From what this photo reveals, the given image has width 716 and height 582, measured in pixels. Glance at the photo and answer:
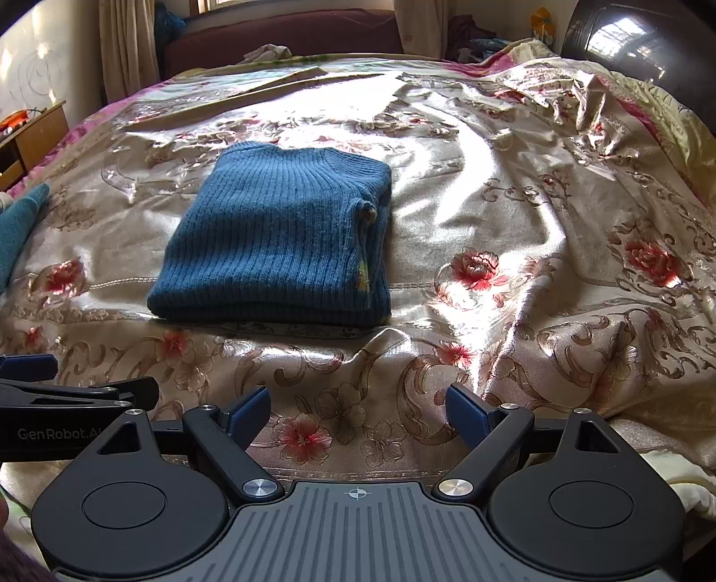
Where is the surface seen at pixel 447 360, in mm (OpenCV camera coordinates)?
(49, 29, 181)

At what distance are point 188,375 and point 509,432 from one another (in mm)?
175

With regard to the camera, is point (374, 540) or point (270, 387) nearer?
point (374, 540)

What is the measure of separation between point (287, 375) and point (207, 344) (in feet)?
0.187

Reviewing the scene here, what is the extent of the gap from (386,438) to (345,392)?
3.3 centimetres

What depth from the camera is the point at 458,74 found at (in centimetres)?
82.3

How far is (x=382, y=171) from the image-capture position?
0.295 m

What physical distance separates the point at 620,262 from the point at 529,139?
0.312 metres

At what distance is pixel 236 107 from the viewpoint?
0.597 meters

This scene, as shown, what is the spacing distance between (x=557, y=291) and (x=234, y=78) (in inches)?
46.52

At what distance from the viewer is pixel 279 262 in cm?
21.1

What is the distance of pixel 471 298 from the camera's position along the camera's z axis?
0.234 metres

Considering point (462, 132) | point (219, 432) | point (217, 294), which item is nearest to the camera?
point (219, 432)

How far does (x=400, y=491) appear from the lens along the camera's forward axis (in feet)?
0.185

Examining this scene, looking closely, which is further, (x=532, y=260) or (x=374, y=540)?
(x=532, y=260)

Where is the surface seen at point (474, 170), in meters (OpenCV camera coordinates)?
(0.132, -0.158, 0.343)

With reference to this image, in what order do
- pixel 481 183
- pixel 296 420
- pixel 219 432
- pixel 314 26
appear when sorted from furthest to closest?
1. pixel 314 26
2. pixel 481 183
3. pixel 296 420
4. pixel 219 432

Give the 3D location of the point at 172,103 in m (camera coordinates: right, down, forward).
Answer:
(-0.548, -0.603, 0.732)

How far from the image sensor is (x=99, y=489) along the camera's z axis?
0.147ft

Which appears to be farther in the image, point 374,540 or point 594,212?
point 594,212

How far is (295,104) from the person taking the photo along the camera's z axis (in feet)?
1.877

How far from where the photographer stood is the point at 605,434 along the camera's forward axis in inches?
2.60

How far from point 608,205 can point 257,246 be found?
1.419 feet
